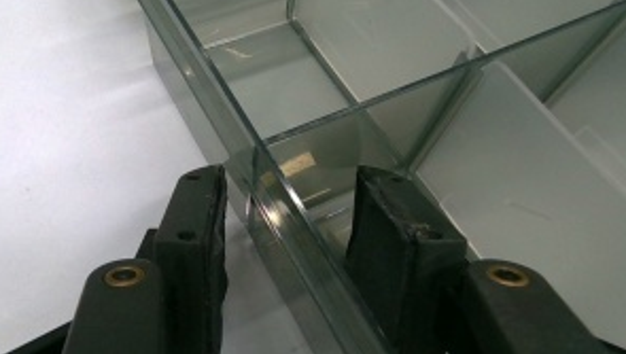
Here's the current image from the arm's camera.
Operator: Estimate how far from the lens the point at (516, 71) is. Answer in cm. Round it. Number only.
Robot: 11
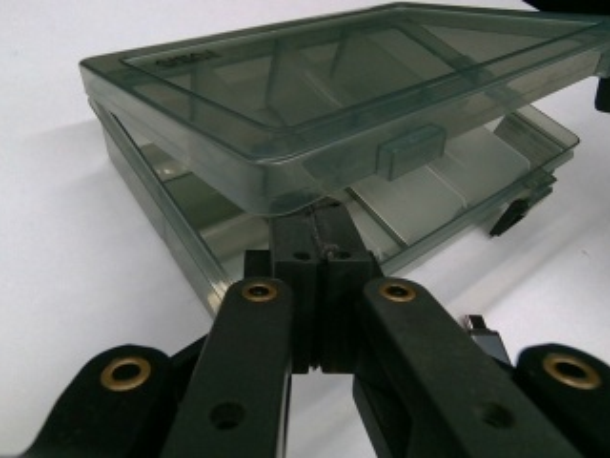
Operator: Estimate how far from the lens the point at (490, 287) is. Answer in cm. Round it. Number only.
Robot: 20
